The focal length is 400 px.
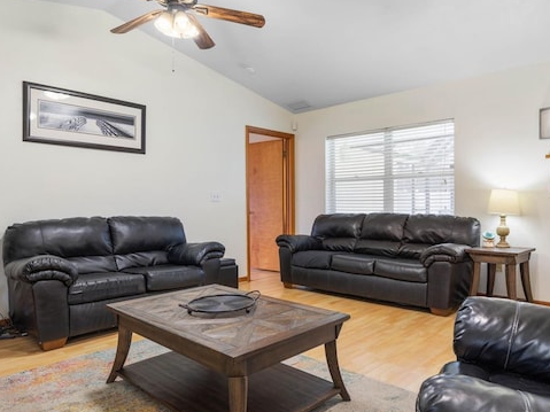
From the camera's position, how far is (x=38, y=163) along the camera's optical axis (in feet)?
12.5

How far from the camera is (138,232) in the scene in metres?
4.10

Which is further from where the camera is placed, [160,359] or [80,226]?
[80,226]

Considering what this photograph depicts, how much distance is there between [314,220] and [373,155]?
1.28 meters

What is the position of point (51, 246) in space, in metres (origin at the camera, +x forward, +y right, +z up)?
(3.53, -1.92, -0.35)

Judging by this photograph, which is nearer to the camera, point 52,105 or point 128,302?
point 128,302

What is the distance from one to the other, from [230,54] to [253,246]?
322 cm

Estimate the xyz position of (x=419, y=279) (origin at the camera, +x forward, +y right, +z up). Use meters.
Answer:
(3.74, 1.40, -0.71)

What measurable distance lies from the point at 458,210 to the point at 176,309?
137 inches

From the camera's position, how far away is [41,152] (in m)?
3.84

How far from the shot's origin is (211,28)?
418 centimetres

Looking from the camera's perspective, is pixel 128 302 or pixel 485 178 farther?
pixel 485 178

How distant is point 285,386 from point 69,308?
188 cm

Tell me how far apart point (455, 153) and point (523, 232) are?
113 centimetres

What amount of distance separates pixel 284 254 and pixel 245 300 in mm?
2667

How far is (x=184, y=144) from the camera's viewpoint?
16.0 ft

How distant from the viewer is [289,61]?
4.59 metres

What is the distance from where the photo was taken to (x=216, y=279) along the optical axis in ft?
13.4

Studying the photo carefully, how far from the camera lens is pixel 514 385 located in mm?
1333

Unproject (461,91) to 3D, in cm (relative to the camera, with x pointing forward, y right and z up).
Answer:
(435, 209, 129)

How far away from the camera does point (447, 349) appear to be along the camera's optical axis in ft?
9.17

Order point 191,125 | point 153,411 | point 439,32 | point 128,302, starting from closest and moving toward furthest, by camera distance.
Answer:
point 153,411
point 128,302
point 439,32
point 191,125

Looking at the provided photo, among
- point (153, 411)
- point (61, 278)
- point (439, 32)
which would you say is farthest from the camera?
point (439, 32)
